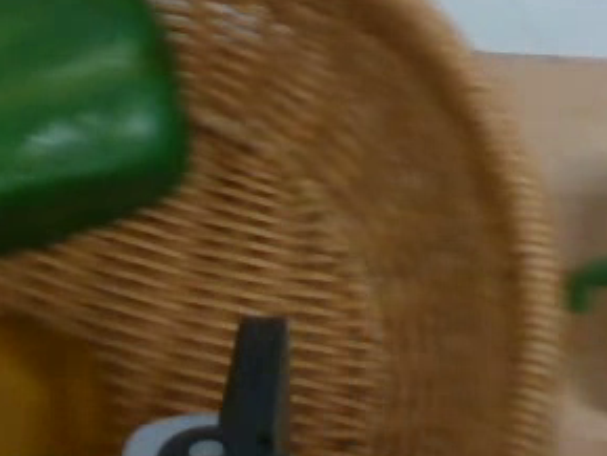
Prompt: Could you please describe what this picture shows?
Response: It is a slightly blurry close-up of a brown woven basket with a glossy green item resembling a bell pepper at the upper left, something yellow-orange at the lower left, a dark gripper-like part at the bottom, and a bit of green at the right edge.

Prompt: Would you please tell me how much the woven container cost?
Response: I'm sorry, but the photo doesn't show what it cost.

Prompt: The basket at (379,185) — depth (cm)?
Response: 36 centimeters

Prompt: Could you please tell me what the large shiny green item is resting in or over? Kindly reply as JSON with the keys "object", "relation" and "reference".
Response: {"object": "large shiny green item", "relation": "in", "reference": "woven basket"}

